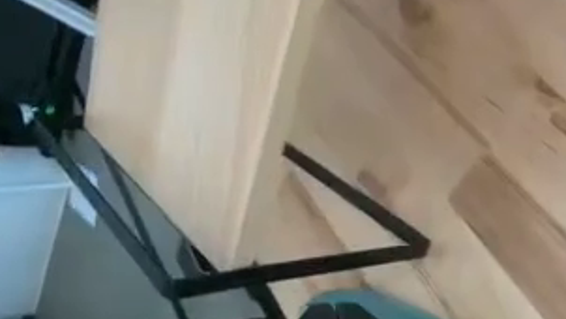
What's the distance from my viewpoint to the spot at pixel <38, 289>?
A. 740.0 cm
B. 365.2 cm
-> B. 365.2 cm
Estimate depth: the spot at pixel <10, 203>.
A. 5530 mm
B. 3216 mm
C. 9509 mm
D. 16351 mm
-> B. 3216 mm
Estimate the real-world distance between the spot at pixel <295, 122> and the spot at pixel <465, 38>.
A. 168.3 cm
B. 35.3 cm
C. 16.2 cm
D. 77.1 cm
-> C. 16.2 cm
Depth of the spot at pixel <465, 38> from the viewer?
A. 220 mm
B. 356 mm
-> B. 356 mm
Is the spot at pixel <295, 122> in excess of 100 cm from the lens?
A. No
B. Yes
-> A. No
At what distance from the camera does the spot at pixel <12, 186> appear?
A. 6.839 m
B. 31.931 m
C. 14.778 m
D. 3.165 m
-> D. 3.165 m
